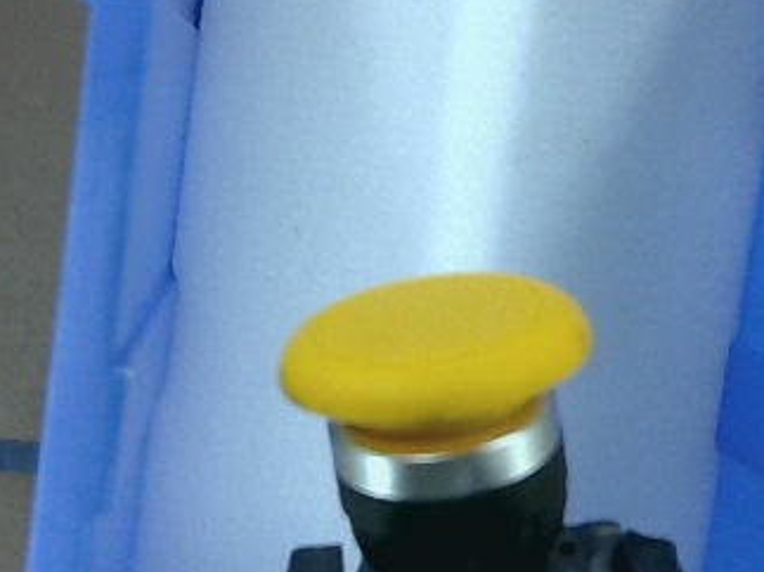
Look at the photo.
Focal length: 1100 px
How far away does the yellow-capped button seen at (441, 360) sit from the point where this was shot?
142 mm
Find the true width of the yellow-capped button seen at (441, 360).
42 mm
